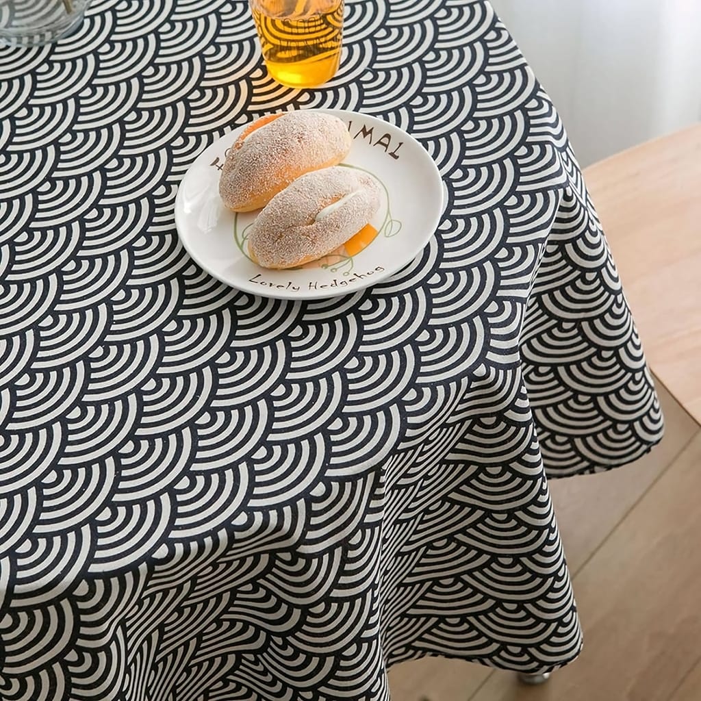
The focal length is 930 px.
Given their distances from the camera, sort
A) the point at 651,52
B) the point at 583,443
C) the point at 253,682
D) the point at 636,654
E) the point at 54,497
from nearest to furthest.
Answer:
the point at 54,497 < the point at 253,682 < the point at 583,443 < the point at 636,654 < the point at 651,52

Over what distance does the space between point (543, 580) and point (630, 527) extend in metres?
0.62

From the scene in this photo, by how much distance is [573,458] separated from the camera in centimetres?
111

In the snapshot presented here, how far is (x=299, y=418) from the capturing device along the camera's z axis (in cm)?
74

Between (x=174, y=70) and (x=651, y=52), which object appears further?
(x=651, y=52)

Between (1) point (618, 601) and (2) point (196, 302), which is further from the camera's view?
(1) point (618, 601)

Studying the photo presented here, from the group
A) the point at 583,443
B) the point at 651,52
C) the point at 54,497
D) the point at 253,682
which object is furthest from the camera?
the point at 651,52

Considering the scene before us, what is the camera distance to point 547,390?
1035 millimetres

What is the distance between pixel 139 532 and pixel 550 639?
49 cm

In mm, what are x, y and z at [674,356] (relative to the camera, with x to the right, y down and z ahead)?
(358, 6, 1029)

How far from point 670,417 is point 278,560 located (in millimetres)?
1076

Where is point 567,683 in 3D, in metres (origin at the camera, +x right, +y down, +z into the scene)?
(0.31, 0.47, 1.32)

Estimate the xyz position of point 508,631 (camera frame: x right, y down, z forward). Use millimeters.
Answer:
(169, 301, 996)

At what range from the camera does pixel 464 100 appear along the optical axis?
0.96m

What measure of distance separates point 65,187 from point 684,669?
1.05 m

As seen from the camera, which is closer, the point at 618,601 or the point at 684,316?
the point at 684,316

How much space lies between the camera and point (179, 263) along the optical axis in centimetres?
85

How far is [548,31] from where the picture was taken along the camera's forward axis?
1.68m

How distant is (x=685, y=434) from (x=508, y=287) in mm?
919

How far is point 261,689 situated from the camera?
35.8 inches

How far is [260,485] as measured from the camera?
0.71 metres

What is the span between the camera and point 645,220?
116 cm

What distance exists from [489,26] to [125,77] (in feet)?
1.33
